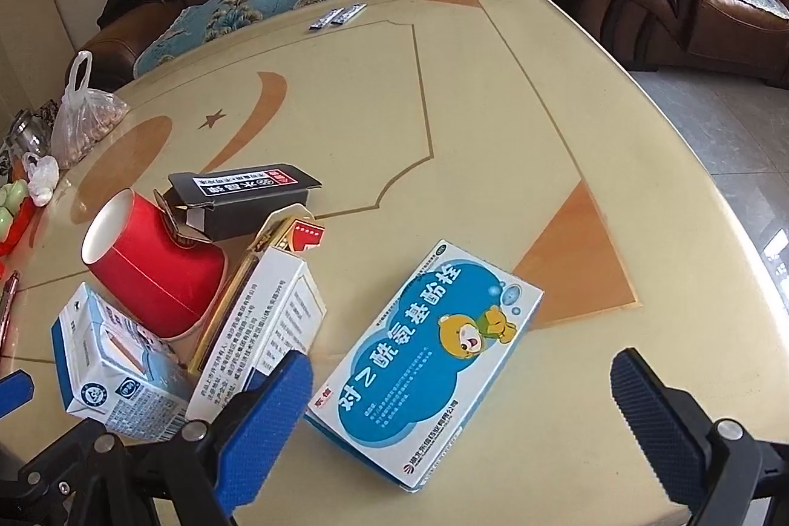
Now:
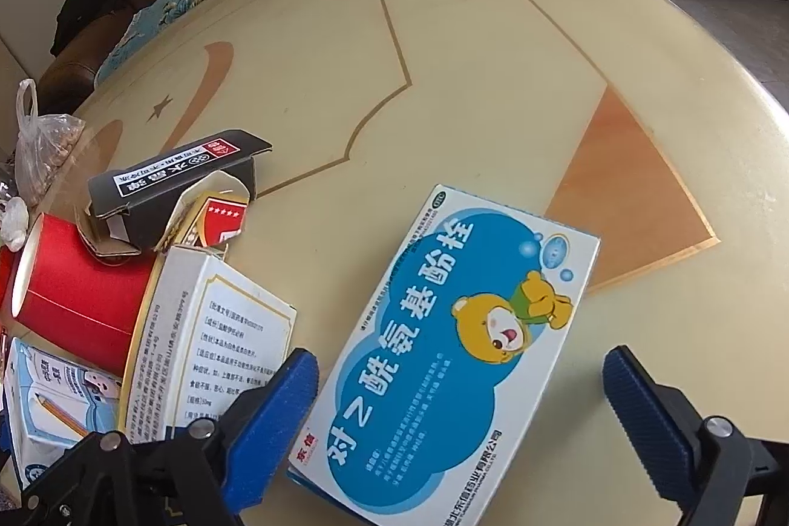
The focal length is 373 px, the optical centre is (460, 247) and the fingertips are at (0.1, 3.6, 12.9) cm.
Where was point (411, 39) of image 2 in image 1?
[438, 115]
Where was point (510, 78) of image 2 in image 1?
[508, 165]
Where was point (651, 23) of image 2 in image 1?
[631, 128]
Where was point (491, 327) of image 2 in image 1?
[462, 335]
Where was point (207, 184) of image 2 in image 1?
[293, 210]
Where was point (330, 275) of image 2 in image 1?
[355, 289]
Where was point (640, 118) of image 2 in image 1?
[600, 209]
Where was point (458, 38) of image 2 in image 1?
[474, 123]
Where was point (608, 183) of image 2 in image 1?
[562, 255]
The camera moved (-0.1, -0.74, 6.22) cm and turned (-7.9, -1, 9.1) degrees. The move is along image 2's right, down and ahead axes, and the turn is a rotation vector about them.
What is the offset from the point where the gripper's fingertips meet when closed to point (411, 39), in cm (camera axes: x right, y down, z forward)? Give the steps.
Same point in image 1: (438, 115)
Lens distortion: too large to triangulate
Estimated depth ≈ 21.4 cm
Right of the camera ≈ -3.2 cm
Down from the camera ≈ -13.6 cm
Offset = (right, down, depth) − fingertips = (-3.2, -13.6, 21.4) − (0.1, 3.6, 12.9) = (-3.3, -17.2, 8.5) cm
Would closing now pinch that exact spot? no
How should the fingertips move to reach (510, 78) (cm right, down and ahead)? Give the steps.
Same point in image 1: (508, 165)
Lens distortion: too large to triangulate
Estimated depth ≈ 18.2 cm
Right of the camera ≈ 2.7 cm
Down from the camera ≈ -9.0 cm
Offset = (right, down, depth) − fingertips = (2.7, -9.0, 18.2) − (0.1, 3.6, 12.9) = (2.6, -12.6, 5.3) cm
Would closing now pinch that exact spot? no
